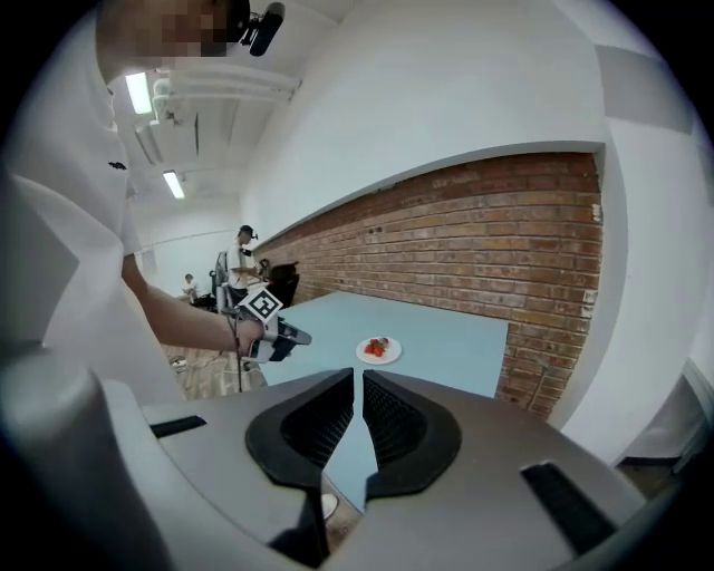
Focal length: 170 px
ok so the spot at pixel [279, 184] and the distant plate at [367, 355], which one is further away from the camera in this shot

spot at pixel [279, 184]

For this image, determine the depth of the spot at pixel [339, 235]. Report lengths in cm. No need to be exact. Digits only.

127

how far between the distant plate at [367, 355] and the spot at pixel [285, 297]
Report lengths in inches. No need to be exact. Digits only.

46

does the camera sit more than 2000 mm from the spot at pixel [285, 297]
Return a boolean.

False

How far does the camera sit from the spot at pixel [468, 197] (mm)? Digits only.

601

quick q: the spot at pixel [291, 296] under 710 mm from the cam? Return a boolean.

False

